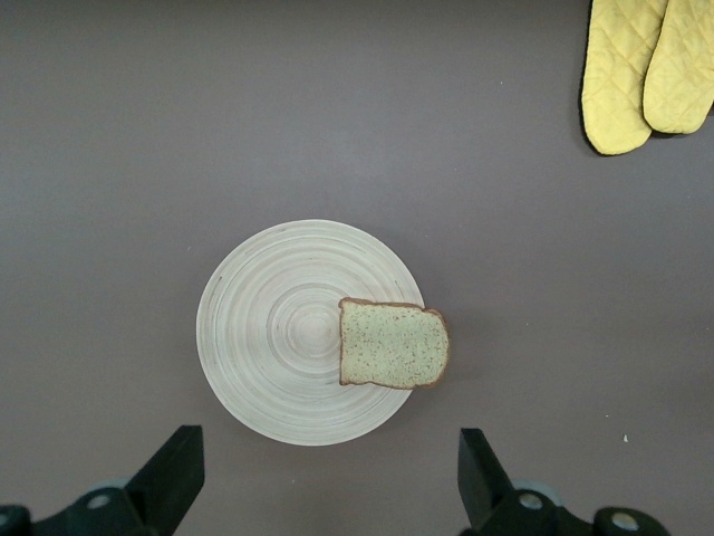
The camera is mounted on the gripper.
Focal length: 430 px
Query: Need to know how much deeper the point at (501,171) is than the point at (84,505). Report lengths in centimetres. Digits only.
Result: 47.4
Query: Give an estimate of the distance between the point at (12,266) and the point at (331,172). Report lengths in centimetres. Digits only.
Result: 44.9
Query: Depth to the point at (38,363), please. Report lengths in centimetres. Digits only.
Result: 59.3
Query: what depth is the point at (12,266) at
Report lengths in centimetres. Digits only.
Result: 57.9
